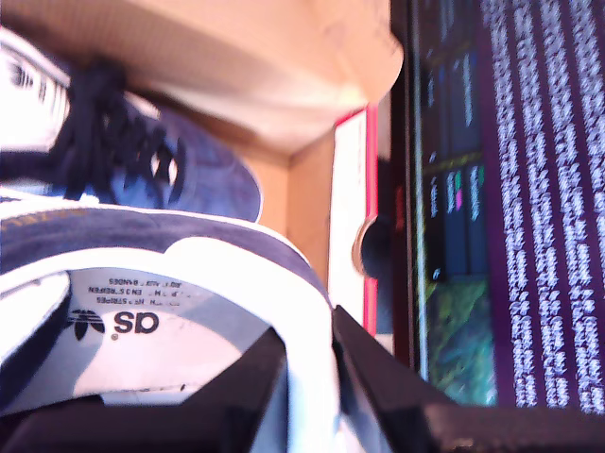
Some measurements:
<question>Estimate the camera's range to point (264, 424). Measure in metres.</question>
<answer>~0.083 metres</answer>
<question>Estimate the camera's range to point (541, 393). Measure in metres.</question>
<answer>~0.225 metres</answer>
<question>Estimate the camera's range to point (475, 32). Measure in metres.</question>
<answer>~0.292 metres</answer>
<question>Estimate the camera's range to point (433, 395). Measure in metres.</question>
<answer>~0.081 metres</answer>
